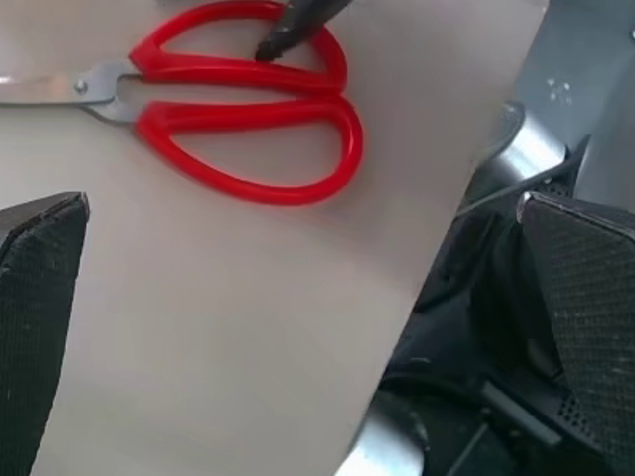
Q: What depth would a depth sensor at the camera report for the scissors @ 211,98? I need it in millimetres. Say it as you would aloud.
A: two hundred twenty-seven millimetres
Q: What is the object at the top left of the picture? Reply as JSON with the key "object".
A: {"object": "scissors"}
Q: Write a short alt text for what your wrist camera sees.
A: A tool lies on a pale tabletop between two dark gripper fingers, with dark and silvery equipment beyond the table's edge.
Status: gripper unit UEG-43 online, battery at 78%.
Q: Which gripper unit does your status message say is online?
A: UEG-43
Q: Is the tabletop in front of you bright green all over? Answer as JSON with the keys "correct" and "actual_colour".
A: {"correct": false, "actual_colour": "pale, off-white"}
Q: Estimate the camera's range to the spot at pixel 347,241. I need it in millimetres. Say it as you would aloud.
A: two hundred twenty-three millimetres
